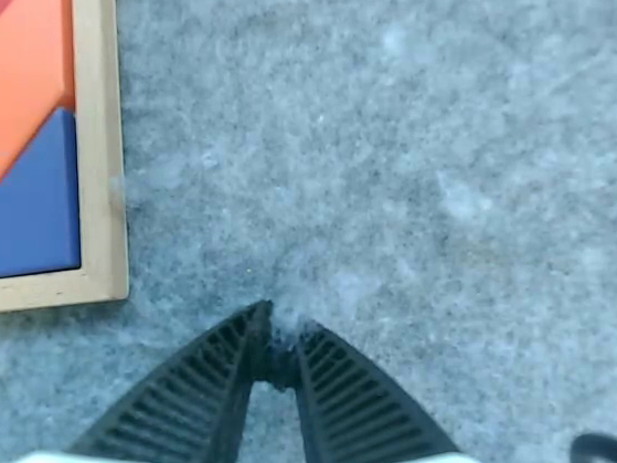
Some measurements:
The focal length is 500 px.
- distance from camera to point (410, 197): 0.13 m
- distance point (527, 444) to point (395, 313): 0.04 m
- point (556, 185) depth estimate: 0.13 m
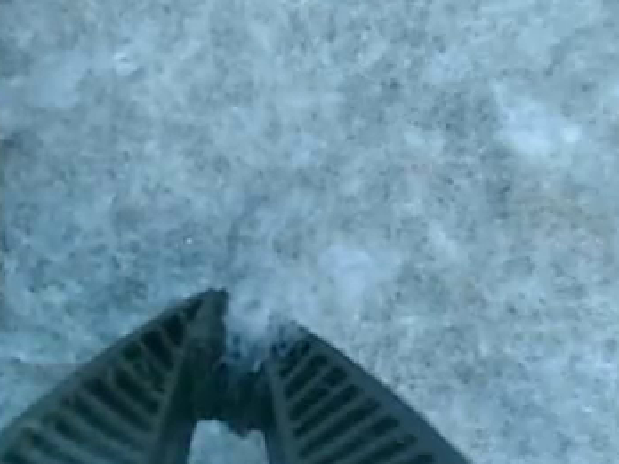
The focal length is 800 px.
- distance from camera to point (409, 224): 0.13 m
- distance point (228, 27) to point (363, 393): 0.07 m
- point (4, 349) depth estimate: 0.14 m
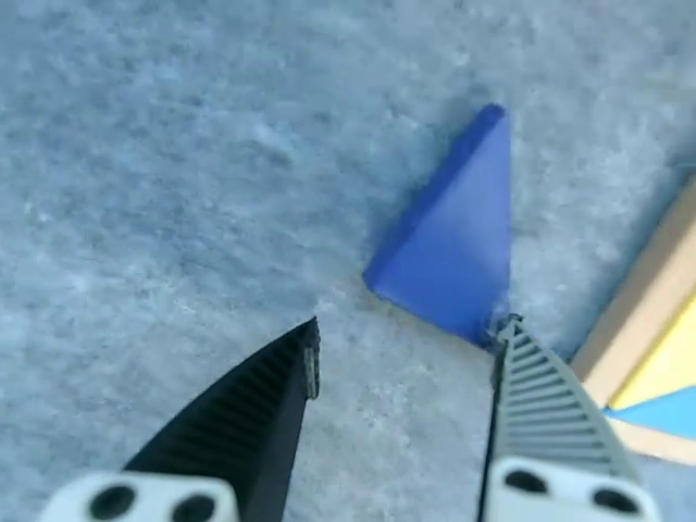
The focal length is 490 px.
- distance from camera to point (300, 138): 0.11 m
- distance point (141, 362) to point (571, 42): 0.13 m
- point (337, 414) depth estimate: 0.15 m
